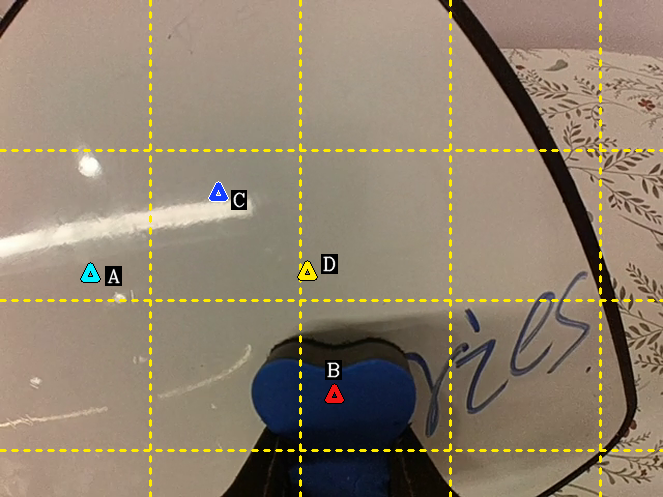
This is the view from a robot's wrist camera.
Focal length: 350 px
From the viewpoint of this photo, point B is 7.6 cm away.
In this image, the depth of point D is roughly 9.5 cm.
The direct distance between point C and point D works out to 3.2 cm.
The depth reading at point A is 9.3 cm.
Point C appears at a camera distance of 9.1 cm.
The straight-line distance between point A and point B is 8.3 cm.
